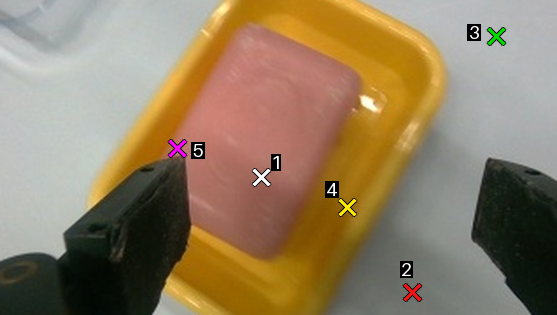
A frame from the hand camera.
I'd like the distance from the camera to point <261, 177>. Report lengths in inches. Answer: 5.2in
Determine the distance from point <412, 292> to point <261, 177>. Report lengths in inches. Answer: 3.4in
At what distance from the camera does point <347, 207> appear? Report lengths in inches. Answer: 5.9in
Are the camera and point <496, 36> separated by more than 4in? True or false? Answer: True
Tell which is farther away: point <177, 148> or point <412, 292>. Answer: Point <412, 292>
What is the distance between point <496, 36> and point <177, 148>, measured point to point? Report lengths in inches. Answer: 6.3in
